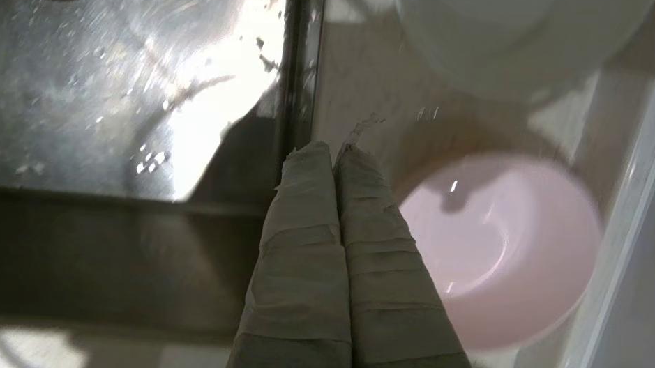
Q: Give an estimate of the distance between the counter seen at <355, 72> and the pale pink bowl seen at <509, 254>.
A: 15.6 centimetres
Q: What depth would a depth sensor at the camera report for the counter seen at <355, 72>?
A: 27.1 centimetres
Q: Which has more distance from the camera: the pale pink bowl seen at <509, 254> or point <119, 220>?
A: point <119, 220>
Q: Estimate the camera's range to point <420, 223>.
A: 29.6 centimetres
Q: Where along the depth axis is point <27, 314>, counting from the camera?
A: 30.9 centimetres
